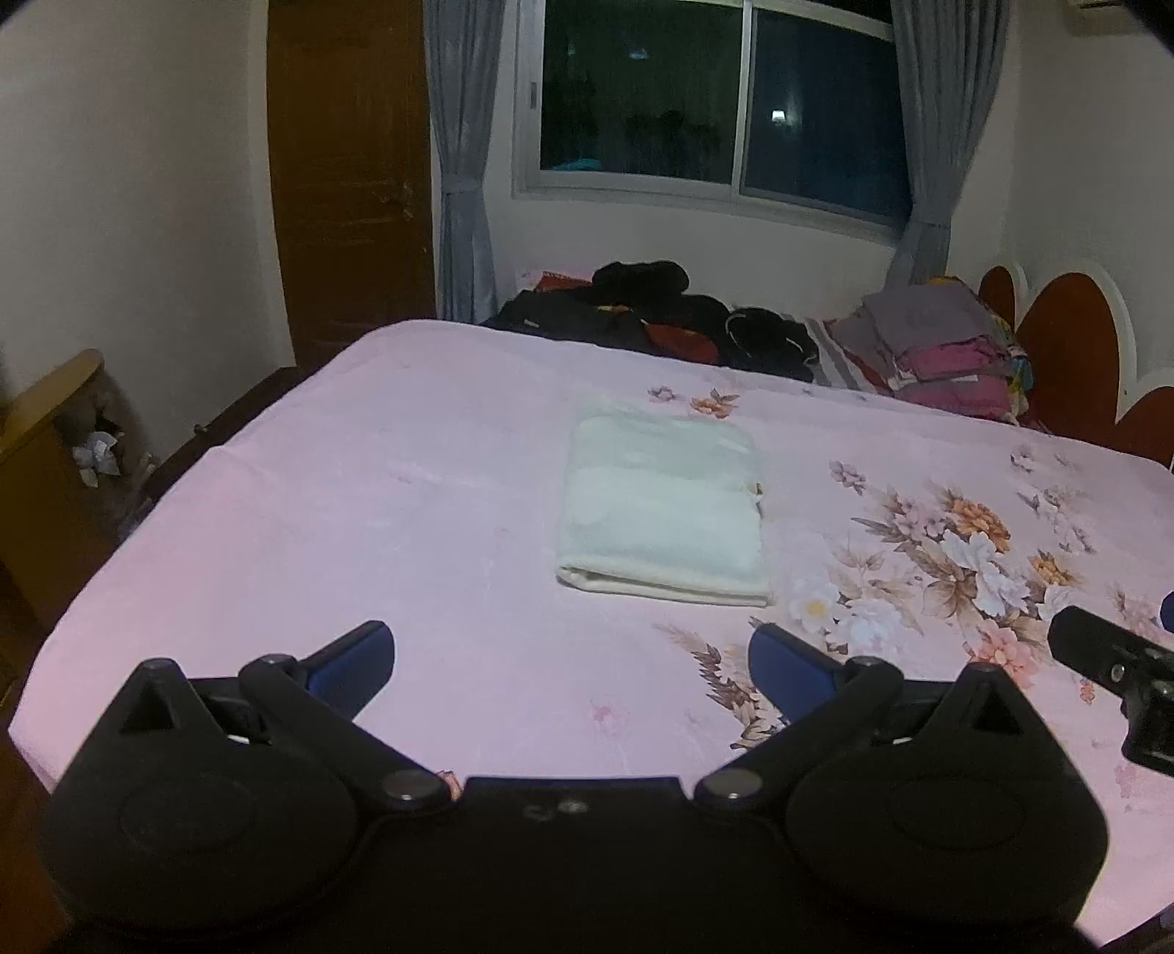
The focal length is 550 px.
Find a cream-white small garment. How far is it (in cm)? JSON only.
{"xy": [662, 518], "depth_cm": 52.2}
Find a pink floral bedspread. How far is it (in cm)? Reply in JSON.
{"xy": [397, 492], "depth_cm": 55.4}
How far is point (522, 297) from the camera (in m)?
1.410
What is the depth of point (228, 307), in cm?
216.6
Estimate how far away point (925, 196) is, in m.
1.590
